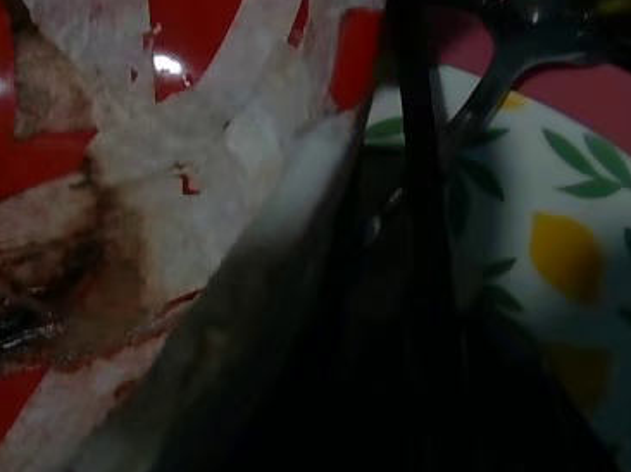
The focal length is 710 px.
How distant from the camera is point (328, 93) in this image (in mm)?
62

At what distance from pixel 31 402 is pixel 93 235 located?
29mm

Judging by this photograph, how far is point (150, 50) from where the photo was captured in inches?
5.02

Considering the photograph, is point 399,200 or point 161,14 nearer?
point 399,200

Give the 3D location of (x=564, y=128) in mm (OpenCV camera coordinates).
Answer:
(43, -19, 117)

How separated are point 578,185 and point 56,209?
3.53 inches

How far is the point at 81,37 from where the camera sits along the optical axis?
129mm

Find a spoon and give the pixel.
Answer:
(547, 30)

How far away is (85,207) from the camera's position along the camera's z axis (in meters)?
0.126

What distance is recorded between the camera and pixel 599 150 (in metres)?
0.114

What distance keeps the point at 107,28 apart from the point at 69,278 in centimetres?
4.5

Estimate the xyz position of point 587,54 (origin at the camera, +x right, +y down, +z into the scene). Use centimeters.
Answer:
(5.0, -3.3, 12.3)

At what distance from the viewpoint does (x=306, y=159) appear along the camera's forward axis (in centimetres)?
6.0

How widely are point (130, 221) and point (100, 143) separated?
1.6cm

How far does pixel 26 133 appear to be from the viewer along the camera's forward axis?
132 mm

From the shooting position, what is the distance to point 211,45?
0.123m

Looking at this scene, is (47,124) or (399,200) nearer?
(399,200)
